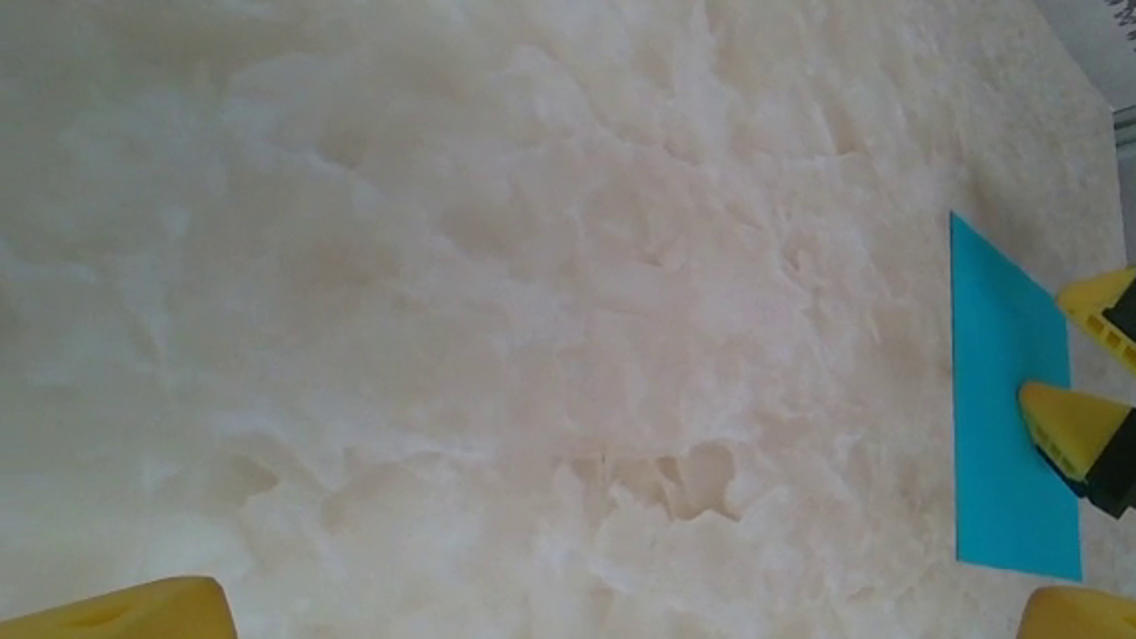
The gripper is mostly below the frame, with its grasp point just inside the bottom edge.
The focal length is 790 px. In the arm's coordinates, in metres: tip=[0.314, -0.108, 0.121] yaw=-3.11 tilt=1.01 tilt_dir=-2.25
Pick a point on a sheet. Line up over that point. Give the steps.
Sheet: pixel (1011, 410)
Spot straight below the gripper: (262, 577)
Gap right in the picture ≈ 0.431 m
Gap up in the picture ≈ 0.082 m
Picture right, in the arm's axes = (cos(yaw), sin(yaw)) = (cos(-3.11), sin(-3.11)) = (-1.000, -0.032)
Picture up, in the arm's axes = (-sin(yaw), cos(yaw)) = (0.032, -1.000)
Move = gap right × picture right + gap up × picture up = 0.431 × (-1.000, -0.032) + 0.082 × (0.032, -1.000) = (-0.428, -0.096) m
Goal = tip + move = (0.314, -0.108) + (-0.428, -0.096) = (-0.114, -0.204) m
Length of the move = √((-0.428)² + (-0.096)²) = 0.439 m
Lined up already (within 0.02 m)? 0.439 ≥ 0.02, so no
